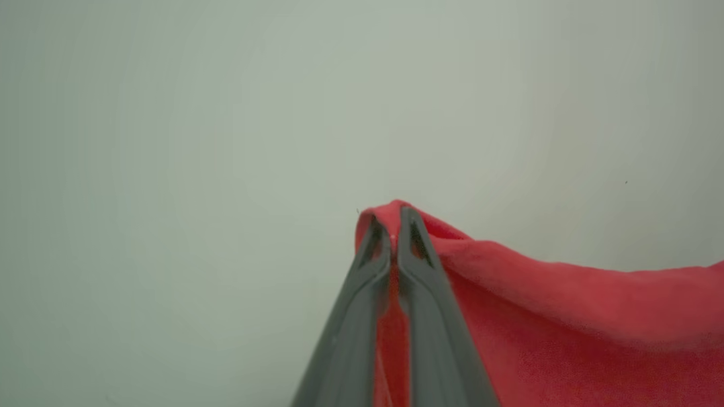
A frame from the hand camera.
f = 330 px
the point at 33,201 distance from viewpoint:
15.9 inches.
est. distance the point at 385,109 to the point at 150,319:
17.2 inches.
the point at 332,181 z-depth:
18.9 inches.
depth of the point at 29,80:
14.6 inches.
the point at 385,109 depth value:
18.6 inches.
dist the point at 332,181 to the point at 363,76:
6.1 inches.
Distance (the point at 219,142, the point at 33,201):
9.0 inches.
